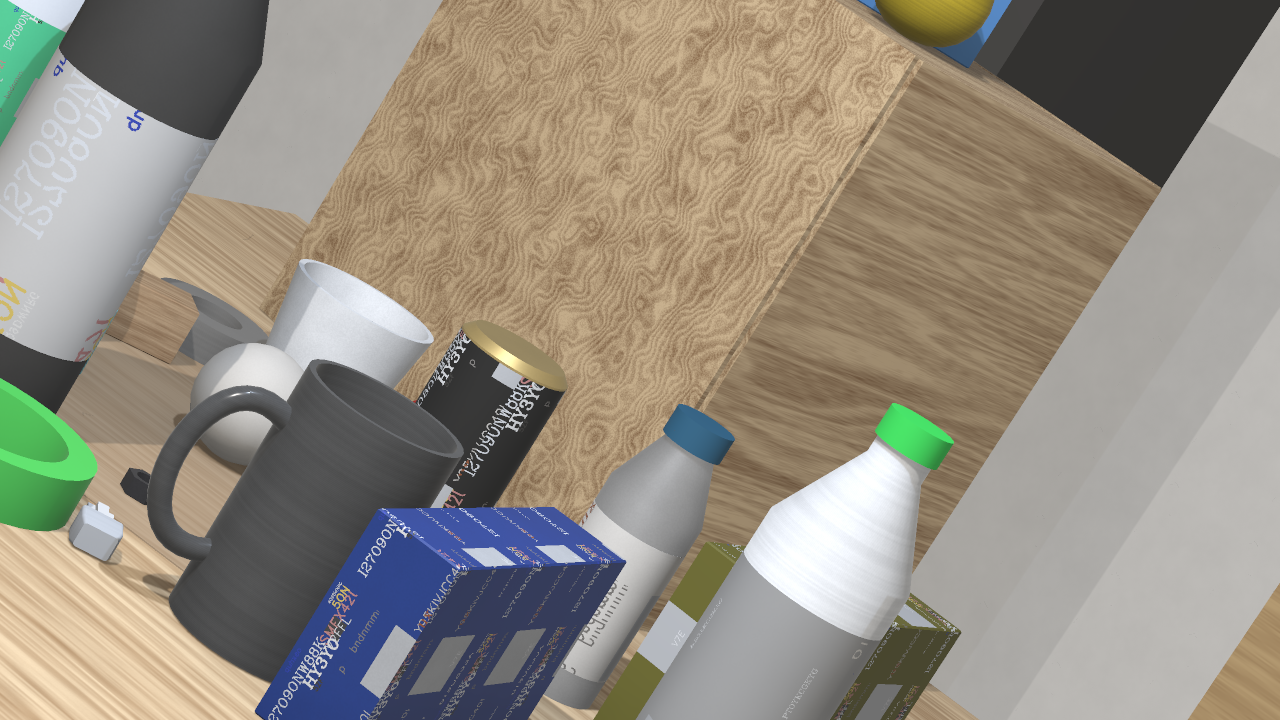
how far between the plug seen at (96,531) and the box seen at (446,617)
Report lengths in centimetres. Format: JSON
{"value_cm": 16}

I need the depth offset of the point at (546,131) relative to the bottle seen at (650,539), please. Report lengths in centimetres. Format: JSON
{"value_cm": 26}

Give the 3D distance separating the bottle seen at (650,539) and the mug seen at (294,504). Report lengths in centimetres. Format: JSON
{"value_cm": 24}

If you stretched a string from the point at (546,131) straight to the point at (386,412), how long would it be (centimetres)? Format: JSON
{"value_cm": 42}

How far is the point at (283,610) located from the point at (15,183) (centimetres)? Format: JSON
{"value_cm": 22}

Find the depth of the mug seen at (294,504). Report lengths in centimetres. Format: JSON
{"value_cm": 129}

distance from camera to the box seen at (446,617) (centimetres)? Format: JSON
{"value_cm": 125}

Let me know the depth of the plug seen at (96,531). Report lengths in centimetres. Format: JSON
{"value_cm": 132}

